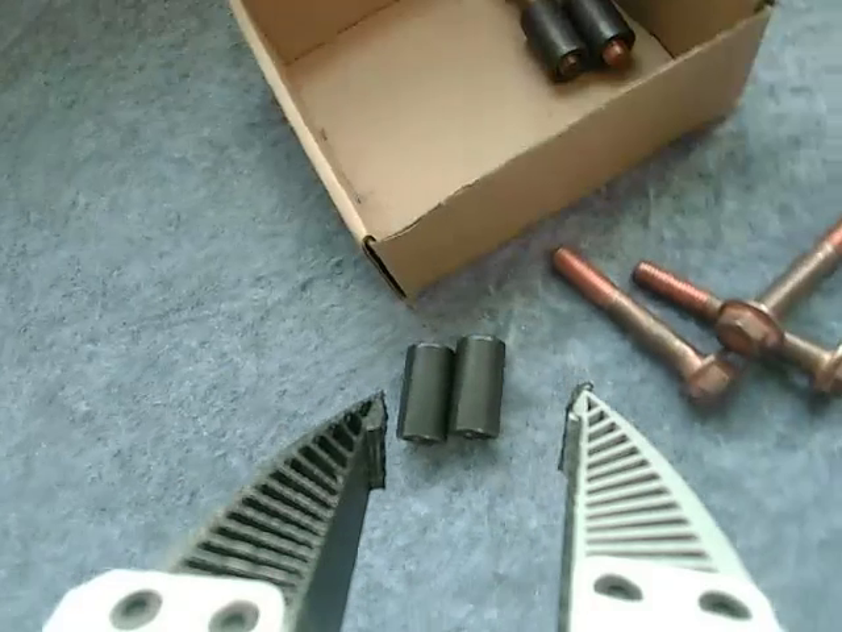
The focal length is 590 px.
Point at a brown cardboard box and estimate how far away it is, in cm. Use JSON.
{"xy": [442, 144], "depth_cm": 25.8}
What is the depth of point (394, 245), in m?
0.20
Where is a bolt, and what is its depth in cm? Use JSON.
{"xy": [705, 374], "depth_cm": 18.7}
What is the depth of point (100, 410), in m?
0.26
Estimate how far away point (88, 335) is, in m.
0.28
